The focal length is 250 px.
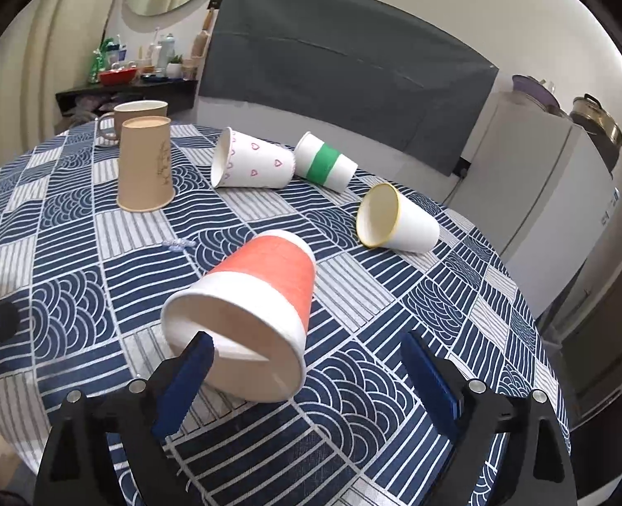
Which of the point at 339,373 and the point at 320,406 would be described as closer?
the point at 320,406

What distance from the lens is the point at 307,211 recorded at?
0.311 meters

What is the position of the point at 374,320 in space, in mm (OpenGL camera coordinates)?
(54, -57, -206)

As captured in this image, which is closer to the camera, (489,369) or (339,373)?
(339,373)

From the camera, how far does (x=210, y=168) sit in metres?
0.331

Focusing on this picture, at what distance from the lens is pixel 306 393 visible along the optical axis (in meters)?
0.139

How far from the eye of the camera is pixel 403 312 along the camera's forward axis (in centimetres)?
22.6

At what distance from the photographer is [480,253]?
1.432 feet

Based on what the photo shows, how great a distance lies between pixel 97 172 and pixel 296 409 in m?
0.367

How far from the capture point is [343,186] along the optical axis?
1.195 feet

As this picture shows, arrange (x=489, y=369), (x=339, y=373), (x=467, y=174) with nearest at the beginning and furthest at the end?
(x=339, y=373) < (x=489, y=369) < (x=467, y=174)

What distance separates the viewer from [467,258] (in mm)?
384

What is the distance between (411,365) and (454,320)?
7.29 inches

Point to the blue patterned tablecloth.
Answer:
(78,304)

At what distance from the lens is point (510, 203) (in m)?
0.673

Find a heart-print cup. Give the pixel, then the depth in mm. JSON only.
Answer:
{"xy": [255, 164], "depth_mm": 272}

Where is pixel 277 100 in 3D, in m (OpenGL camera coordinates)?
(-0.130, 0.614, -0.882)

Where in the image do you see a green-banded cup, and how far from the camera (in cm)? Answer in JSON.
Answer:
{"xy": [325, 164], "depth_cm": 34.9}

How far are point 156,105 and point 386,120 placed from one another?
0.843m

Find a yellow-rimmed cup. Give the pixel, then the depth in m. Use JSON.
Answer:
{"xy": [396, 222], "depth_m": 0.250}

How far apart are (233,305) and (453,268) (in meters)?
0.346
